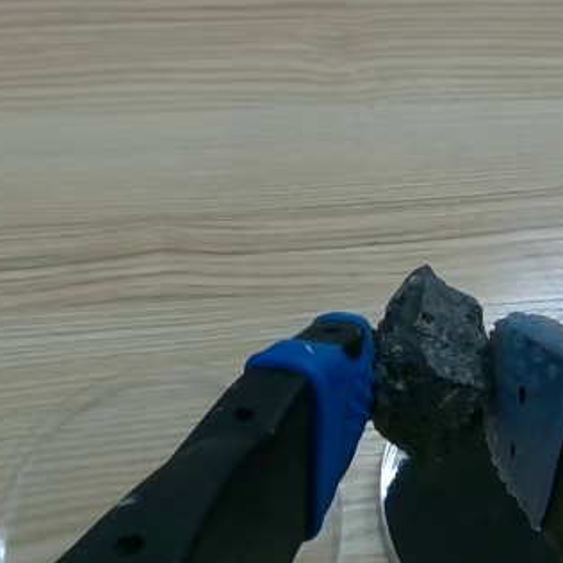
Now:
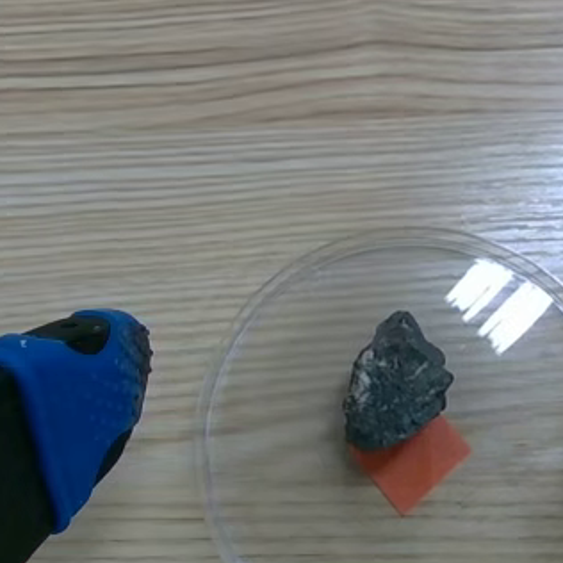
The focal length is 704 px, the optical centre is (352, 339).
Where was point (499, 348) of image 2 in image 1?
hidden
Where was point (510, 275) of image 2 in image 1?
hidden
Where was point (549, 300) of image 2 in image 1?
hidden
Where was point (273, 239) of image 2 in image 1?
[71, 391]
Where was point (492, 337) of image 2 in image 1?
hidden
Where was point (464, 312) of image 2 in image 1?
hidden
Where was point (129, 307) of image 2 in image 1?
out of view
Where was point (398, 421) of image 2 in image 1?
moved
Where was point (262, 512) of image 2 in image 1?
out of view
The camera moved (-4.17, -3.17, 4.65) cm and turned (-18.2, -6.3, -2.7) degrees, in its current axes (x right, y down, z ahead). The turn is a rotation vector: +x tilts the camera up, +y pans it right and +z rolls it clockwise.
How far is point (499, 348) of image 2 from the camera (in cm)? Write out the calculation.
Match in image 1: hidden, so can't triangulate
Estimated depth ≈ 15.9 cm
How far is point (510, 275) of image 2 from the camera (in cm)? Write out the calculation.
Match in image 1: hidden, so can't triangulate
Estimated depth ≈ 16.3 cm
